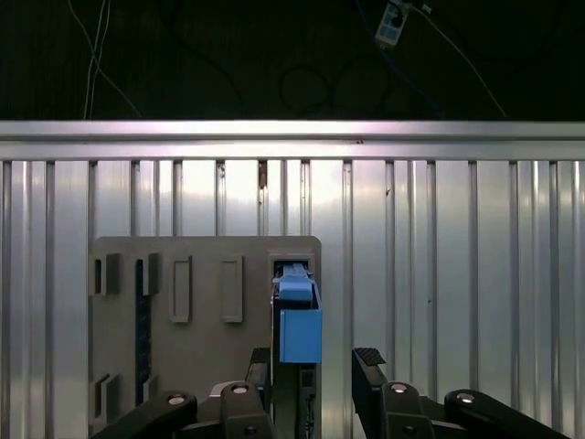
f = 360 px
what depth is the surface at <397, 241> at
About 13.4 in from the camera.
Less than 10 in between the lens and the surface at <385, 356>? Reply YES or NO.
NO
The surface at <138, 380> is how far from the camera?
The depth is 12.0 in.
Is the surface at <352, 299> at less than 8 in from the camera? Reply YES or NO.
NO
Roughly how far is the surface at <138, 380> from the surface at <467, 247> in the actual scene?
Best guess: 12.6 in.
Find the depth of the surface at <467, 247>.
About 13.5 in from the camera.
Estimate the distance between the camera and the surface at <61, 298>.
About 13.2 in from the camera.
